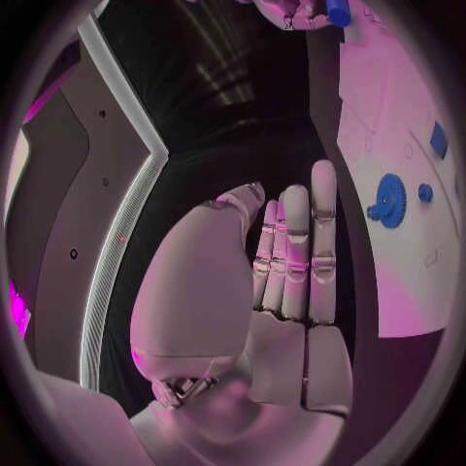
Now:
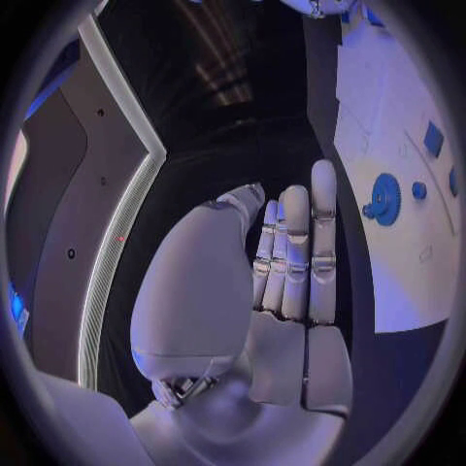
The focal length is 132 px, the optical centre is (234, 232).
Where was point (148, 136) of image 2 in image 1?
[149, 136]
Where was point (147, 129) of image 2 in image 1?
[148, 130]
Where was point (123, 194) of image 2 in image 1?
[125, 195]
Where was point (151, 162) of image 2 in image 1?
[153, 163]
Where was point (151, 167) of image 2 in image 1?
[153, 168]
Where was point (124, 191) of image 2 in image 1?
[126, 192]
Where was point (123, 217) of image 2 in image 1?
[125, 218]
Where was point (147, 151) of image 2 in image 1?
[148, 152]
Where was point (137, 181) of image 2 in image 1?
[139, 181]
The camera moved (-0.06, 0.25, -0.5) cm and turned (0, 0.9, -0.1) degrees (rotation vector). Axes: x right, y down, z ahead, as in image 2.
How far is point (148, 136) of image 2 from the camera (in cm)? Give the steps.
In image 1: (149, 136)
Lens distortion: too large to triangulate
Depth ~ 145.3 cm
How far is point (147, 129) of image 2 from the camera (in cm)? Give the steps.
In image 1: (148, 130)
Lens distortion: too large to triangulate
Depth ~ 142.5 cm
